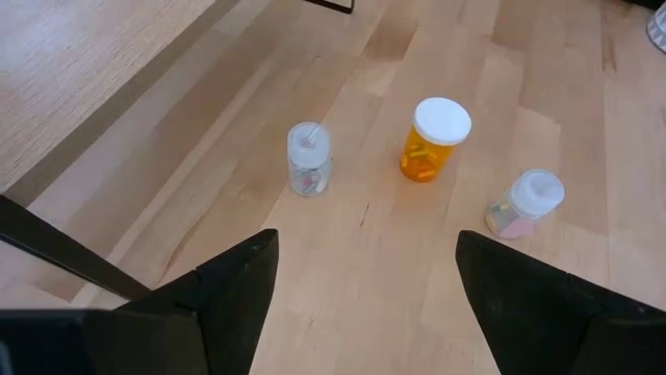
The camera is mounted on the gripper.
**Question:** In OpenGL-style texture coordinates with v = 0 at the bottom of the image, which has the smaller v, the small white-capped bottle at x=535, y=194 or the cap at x=442, y=120? Format: JSON
**Answer:** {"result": "the small white-capped bottle"}

**Question:** Which way should the gripper drift, right or left, to bump into the cap at x=442, y=120? Format: JSON
**Answer:** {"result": "right"}

**Question:** If the camera were pointing due south, would the white bottle at x=308, y=140 be west or east of the small white-capped bottle at x=535, y=194? Format: JSON
**Answer:** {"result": "east"}

**Question:** If a cloth is pulled across the picture starting from the left edge, which gets covered first: the small white-capped bottle at x=535, y=194 or the white bottle at x=308, y=140? Format: JSON
**Answer:** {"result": "the white bottle"}

